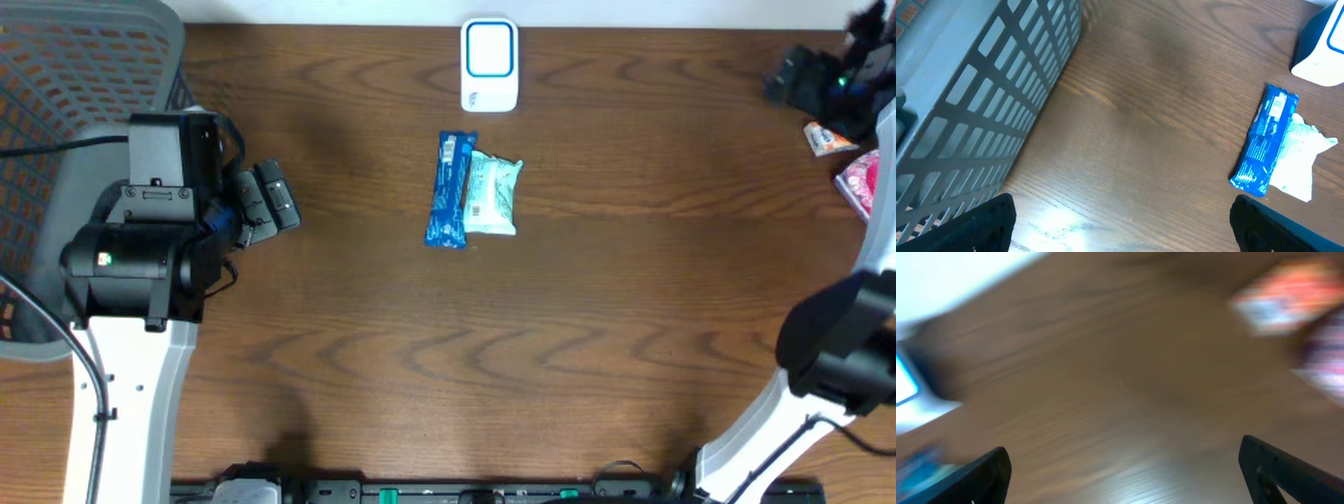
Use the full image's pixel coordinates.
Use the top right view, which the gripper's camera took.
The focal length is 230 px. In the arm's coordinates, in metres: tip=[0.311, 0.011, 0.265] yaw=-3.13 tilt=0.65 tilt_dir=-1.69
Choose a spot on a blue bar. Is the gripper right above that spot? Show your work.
Blue bar: at (1265, 148)
Going straight down, the gripper lands at: (1103, 179)
Gap right in the picture ≈ 0.263 m
Gap up in the picture ≈ 0.052 m
Picture right, in the arm's axes = (cos(yaw), sin(yaw)) = (cos(-3.13), sin(-3.13)) = (-1.000, -0.012)
Picture up, in the arm's axes = (-sin(yaw), cos(yaw)) = (0.012, -1.000)
Move = gap right × picture right + gap up × picture up = 0.263 × (-1.000, -0.012) + 0.052 × (0.012, -1.000) = (-0.262, -0.055) m
New position = tip + move = (0.311, 0.011) + (-0.262, -0.055) = (0.049, -0.044) m
Length of the move = √((-0.262)² + (-0.055)²) = 0.268 m
Lined up (within 0.02 m)? 0.268 ≥ 0.02, so no
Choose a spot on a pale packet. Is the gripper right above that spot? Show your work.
Pale packet: at (1298, 158)
Going straight down, the gripper lands at: (1103, 179)
Gap right in the picture ≈ 0.320 m
Gap up in the picture ≈ 0.038 m
Picture right, in the arm's axes = (cos(yaw), sin(yaw)) = (cos(-3.13), sin(-3.13)) = (-1.000, -0.012)
Picture up, in the arm's axes = (-sin(yaw), cos(yaw)) = (0.012, -1.000)
Move = gap right × picture right + gap up × picture up = 0.320 × (-1.000, -0.012) + 0.038 × (0.012, -1.000) = (-0.320, -0.042) m
New position = tip + move = (0.311, 0.011) + (-0.320, -0.042) = (-0.009, -0.031) m
Length of the move = √((-0.320)² + (-0.042)²) = 0.323 m
Lined up (within 0.02 m)? 0.323 ≥ 0.02, so no
